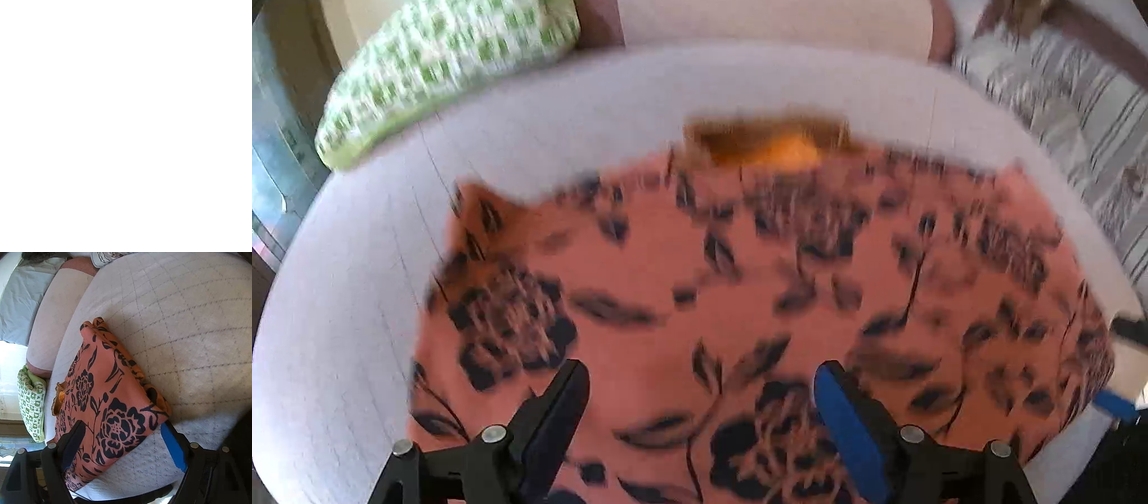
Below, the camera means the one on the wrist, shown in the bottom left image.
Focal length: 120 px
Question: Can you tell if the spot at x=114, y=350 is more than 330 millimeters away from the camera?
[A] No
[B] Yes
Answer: A

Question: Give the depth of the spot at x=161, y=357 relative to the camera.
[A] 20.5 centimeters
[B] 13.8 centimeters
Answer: B

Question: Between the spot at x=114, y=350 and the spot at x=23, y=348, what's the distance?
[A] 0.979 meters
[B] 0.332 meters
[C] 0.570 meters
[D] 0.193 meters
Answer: A

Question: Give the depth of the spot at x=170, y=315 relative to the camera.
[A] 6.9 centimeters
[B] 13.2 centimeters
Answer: B

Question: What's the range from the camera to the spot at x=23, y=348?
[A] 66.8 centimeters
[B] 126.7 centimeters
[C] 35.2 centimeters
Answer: A

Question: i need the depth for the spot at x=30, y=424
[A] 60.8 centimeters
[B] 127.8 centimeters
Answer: A

